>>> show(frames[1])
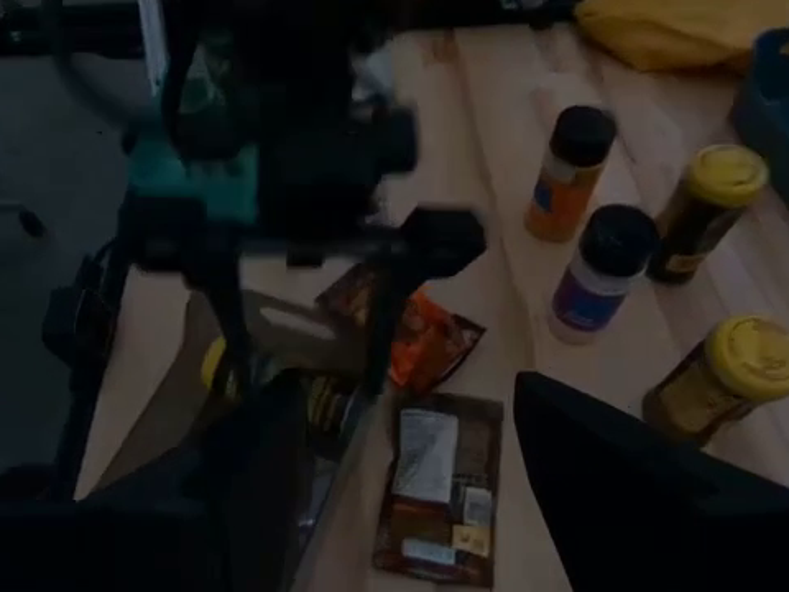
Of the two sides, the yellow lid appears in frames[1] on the right.
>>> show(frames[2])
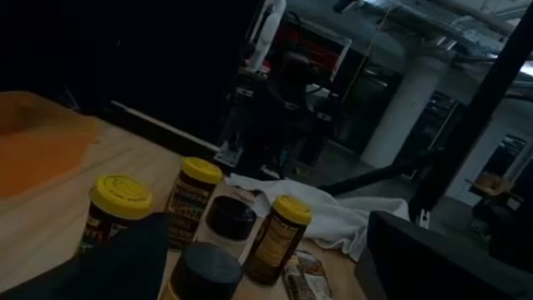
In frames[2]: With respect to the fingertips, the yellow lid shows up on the left side of the frame.
